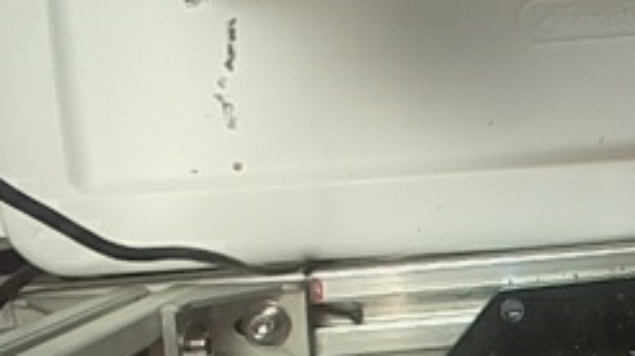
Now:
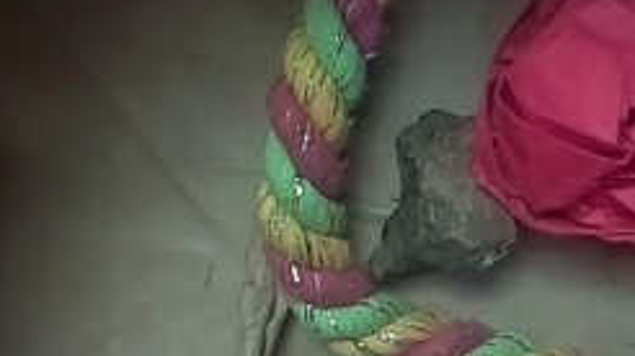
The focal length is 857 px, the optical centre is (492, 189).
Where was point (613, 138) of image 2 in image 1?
out of view
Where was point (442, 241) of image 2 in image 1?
out of view
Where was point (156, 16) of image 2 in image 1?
out of view
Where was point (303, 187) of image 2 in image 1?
out of view
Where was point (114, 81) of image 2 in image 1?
out of view
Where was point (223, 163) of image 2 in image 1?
out of view
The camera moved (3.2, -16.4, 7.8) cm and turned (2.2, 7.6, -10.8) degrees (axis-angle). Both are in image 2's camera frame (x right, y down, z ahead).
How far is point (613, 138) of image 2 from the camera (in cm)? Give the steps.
Same point in image 1: out of view, so can't triangulate
Estimated depth ≈ 14.8 cm
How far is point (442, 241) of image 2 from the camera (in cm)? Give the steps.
Same point in image 1: out of view, so can't triangulate
Estimated depth ≈ 17.2 cm
